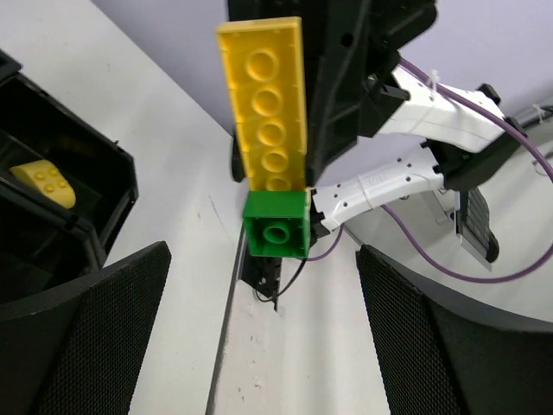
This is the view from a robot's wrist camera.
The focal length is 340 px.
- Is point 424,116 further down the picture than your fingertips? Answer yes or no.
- no
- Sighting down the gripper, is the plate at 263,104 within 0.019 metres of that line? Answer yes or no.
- no
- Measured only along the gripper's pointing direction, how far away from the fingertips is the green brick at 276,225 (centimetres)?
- 1.8 centimetres
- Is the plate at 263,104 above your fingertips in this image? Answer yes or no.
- yes
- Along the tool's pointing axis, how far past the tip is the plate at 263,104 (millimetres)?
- 46 millimetres
